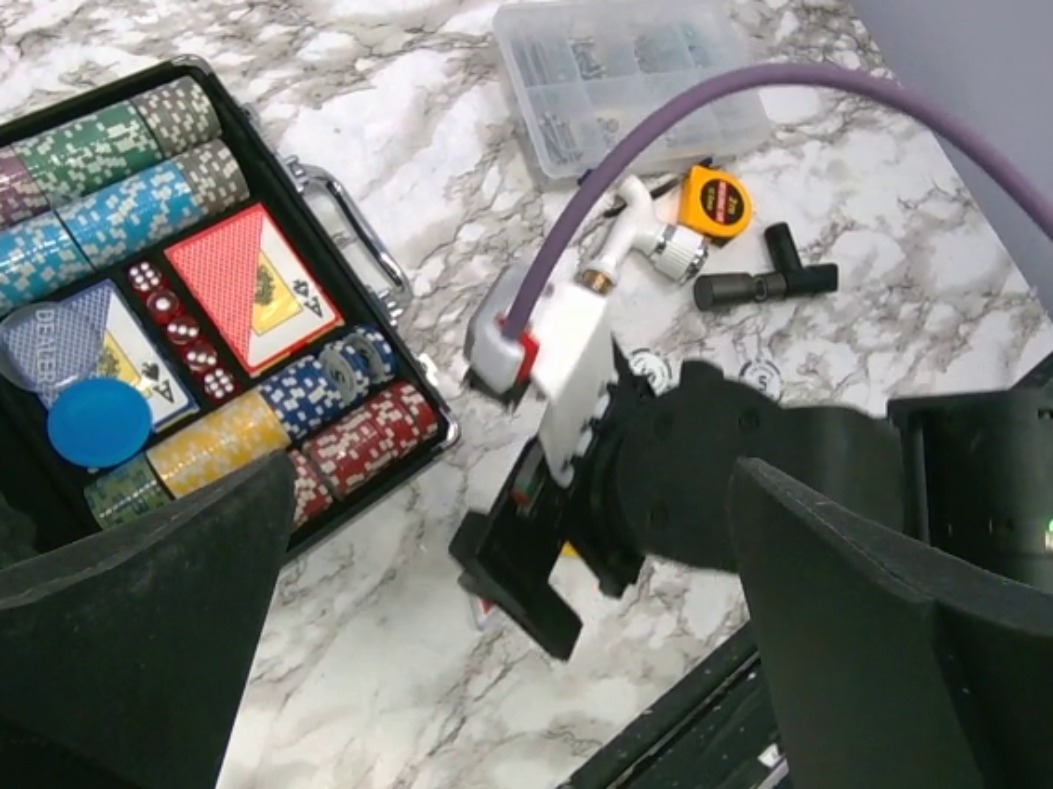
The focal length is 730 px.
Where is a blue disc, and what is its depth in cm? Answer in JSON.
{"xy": [99, 421], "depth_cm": 39.4}
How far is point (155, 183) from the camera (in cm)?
41.8
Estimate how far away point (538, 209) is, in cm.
54.8
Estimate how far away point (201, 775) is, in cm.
11.1
